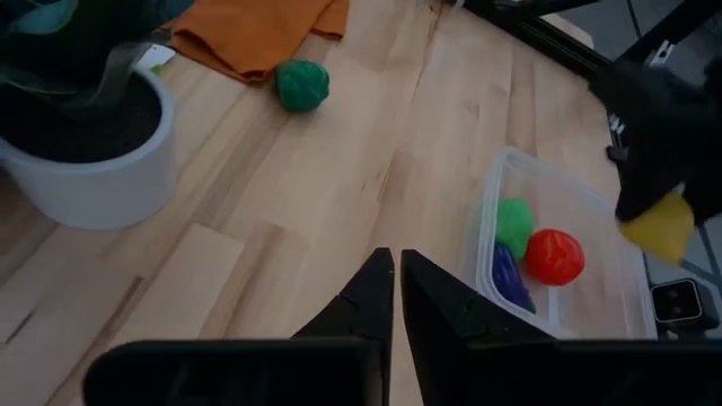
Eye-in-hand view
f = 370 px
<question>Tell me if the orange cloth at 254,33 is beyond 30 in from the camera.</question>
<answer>nope</answer>
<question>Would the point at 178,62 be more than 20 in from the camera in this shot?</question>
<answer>nope</answer>
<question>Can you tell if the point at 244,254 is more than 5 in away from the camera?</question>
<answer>yep</answer>
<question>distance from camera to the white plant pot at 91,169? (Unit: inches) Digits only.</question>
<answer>7.7</answer>
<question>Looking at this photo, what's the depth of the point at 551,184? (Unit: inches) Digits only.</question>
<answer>14.6</answer>
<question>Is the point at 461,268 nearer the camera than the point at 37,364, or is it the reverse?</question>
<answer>point at 37,364</answer>
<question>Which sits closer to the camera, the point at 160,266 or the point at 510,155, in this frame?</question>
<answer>point at 160,266</answer>
